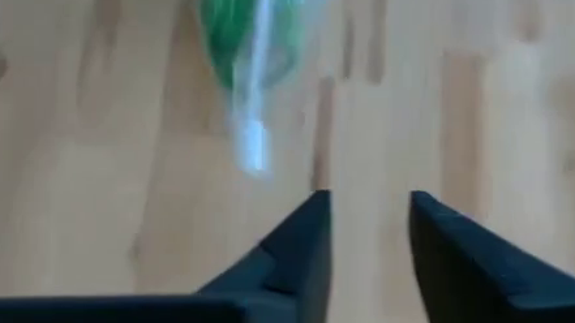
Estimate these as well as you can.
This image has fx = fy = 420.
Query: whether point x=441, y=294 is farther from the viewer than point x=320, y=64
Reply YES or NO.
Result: NO
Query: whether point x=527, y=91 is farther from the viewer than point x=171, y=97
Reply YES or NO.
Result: YES
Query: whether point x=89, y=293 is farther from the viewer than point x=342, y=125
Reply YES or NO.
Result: NO
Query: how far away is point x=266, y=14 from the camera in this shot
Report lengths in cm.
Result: Approximately 25.4 cm
